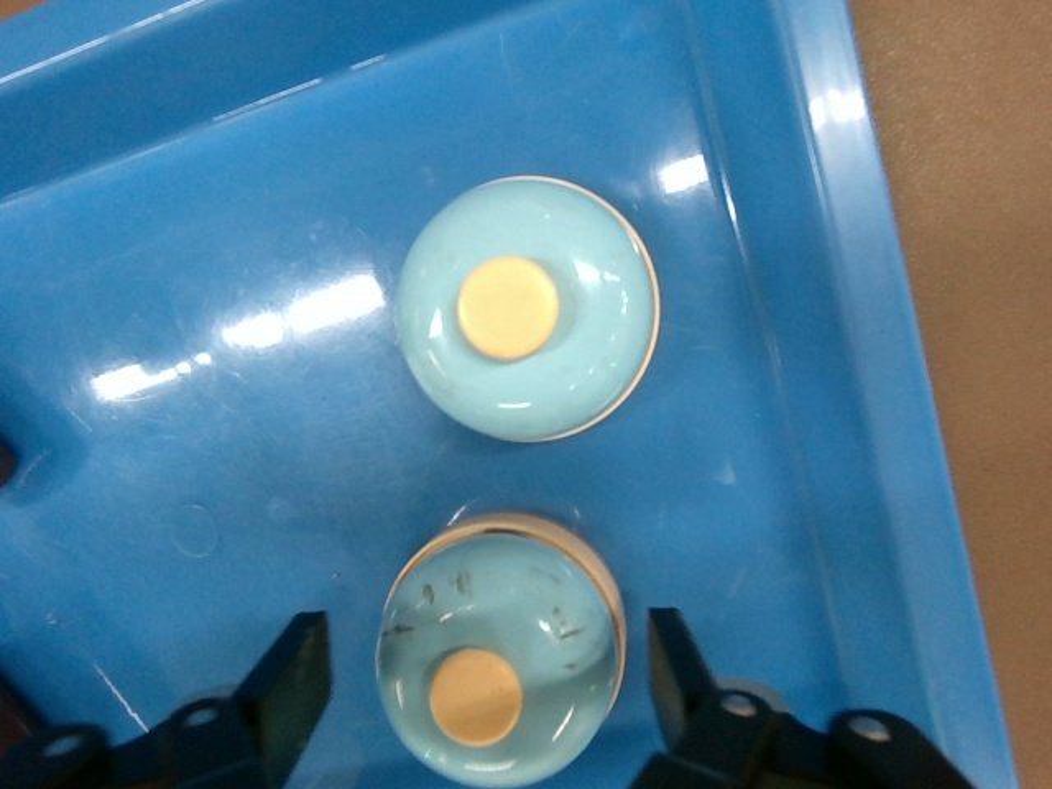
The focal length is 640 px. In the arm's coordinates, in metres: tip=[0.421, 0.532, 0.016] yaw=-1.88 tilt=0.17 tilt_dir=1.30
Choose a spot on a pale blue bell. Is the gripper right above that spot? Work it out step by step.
Pale blue bell: at (502, 650)
Where the gripper would land: (487, 628)
Offset right in the image ≈ 0.009 m
Offset up in the image ≈ 0.008 m, ignoring height (the point only appears below the landing spot because of the viewpoint)
Image right, in the arm's axes = (cos(yaw), sin(yaw)) = (cos(-1.88), sin(-1.88)) = (-0.304, -0.953)
Image up, in the arm's axes = (-sin(yaw), cos(yaw)) = (0.953, -0.304)
Move = offset right × image right + offset up × image up = 0.009 × (-0.304, -0.953) + 0.008 × (0.953, -0.304) = (0.005, -0.011) m
New position = tip + move = (0.421, 0.532) + (0.005, -0.011) = (0.426, 0.521) m
Length of the move = √(0.005² + (-0.011)²) = 0.012 m
Lined up (within 0.02 m)? 0.012 < 0.02, so yes
